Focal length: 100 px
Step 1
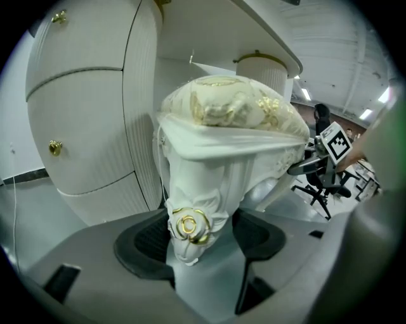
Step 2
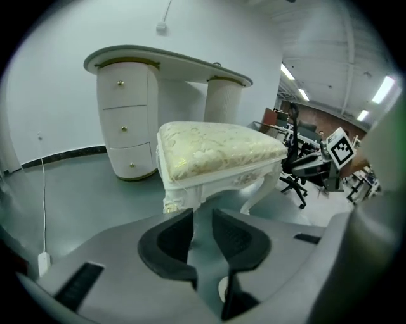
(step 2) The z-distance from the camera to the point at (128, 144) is 391 mm.
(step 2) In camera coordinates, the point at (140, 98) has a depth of 344 mm.
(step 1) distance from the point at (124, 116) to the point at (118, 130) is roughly 34 mm
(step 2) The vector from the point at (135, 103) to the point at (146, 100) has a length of 76 mm.
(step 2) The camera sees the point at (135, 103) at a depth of 334 mm.
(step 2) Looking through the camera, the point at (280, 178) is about 1150 mm away.
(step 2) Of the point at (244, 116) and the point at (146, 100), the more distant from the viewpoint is the point at (244, 116).
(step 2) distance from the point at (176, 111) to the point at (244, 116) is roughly 953 mm
